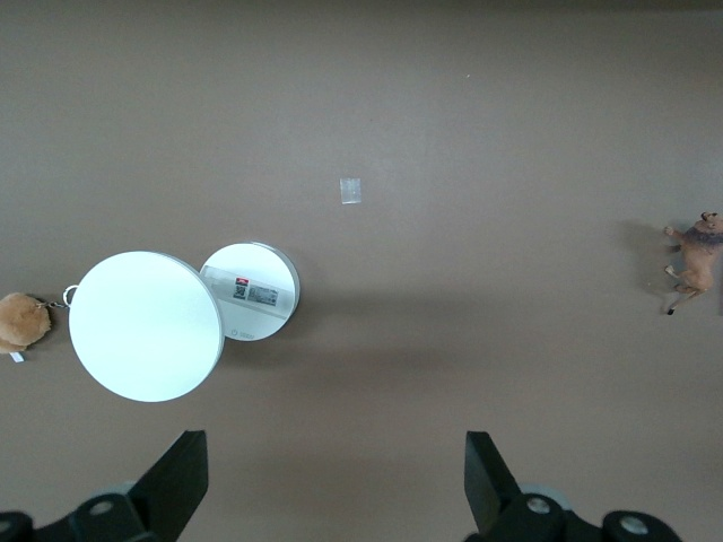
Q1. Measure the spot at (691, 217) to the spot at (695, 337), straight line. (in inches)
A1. 6.1in

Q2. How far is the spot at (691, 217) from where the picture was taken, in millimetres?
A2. 541mm

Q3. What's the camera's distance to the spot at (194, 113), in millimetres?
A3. 522mm

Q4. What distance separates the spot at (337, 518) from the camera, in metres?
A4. 0.589m

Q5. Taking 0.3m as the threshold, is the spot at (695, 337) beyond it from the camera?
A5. Yes

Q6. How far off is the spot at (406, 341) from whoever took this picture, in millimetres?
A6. 559mm

